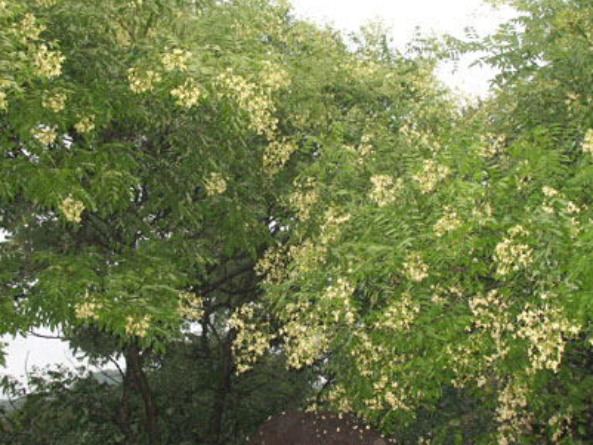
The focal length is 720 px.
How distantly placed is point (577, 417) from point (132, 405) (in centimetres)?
983

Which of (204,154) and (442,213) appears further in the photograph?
(204,154)

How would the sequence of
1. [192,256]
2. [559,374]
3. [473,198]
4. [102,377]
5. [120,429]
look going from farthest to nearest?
[102,377], [120,429], [192,256], [559,374], [473,198]

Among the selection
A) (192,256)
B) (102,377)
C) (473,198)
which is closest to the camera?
(473,198)

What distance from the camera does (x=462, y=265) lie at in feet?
28.4

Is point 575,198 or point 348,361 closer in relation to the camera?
point 575,198

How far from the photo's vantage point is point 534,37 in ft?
38.2

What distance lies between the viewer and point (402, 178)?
9.86 m

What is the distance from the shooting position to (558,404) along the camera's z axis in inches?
383

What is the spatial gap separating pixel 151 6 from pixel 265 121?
8.02 feet

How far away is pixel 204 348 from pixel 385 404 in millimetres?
7097

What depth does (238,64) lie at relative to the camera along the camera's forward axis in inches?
401

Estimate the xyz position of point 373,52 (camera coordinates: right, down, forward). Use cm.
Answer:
(162, -358, 1519)

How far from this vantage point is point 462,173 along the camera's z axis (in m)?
8.28

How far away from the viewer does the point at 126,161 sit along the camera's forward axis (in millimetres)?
10805

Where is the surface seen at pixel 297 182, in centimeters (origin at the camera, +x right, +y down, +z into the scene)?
(3, -70, 1263)

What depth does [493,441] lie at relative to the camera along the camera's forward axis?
9.78 m

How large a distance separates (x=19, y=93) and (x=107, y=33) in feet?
7.66

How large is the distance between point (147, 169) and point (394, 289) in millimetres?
5201

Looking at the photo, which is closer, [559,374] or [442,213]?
[442,213]

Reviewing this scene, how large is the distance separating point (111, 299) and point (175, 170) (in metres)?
3.13

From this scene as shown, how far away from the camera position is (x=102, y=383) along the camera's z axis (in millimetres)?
15699

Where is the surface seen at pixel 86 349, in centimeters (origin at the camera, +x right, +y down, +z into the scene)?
(-486, 295, 1689)
